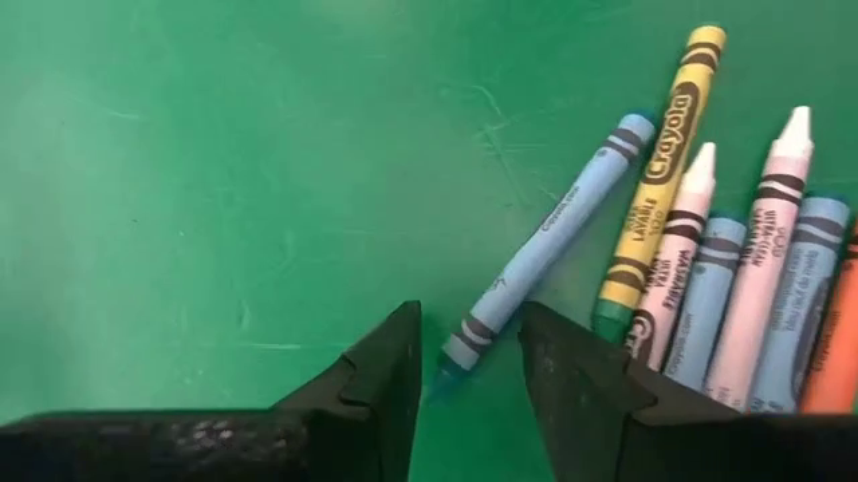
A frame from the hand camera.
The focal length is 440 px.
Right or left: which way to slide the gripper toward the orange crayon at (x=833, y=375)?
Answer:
Right.
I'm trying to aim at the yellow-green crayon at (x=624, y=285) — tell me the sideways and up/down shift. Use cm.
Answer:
Right by 3.5 centimeters, up by 1.2 centimeters.
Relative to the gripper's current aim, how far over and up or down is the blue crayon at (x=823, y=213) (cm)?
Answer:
Right by 7.8 centimeters, up by 2.9 centimeters.
